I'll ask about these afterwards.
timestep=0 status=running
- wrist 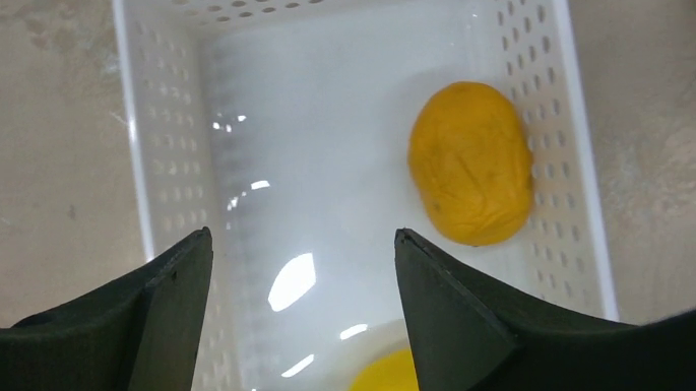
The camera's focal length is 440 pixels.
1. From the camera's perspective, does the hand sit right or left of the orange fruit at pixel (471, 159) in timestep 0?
left
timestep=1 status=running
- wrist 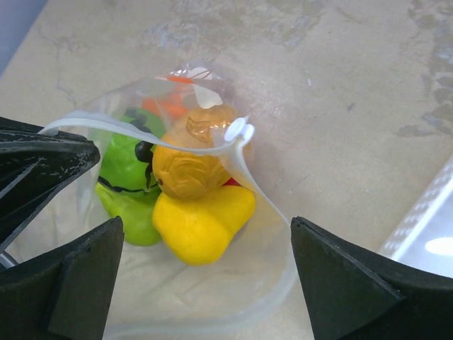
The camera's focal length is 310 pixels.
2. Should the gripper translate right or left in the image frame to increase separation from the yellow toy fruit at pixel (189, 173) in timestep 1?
right
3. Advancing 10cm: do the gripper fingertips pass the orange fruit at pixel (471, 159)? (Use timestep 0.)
Yes.
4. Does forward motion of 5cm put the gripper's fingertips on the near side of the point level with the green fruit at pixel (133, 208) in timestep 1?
Yes.
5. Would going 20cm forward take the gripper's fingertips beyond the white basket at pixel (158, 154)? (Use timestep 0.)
Yes.
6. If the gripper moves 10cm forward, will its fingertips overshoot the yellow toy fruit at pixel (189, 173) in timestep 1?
Yes.
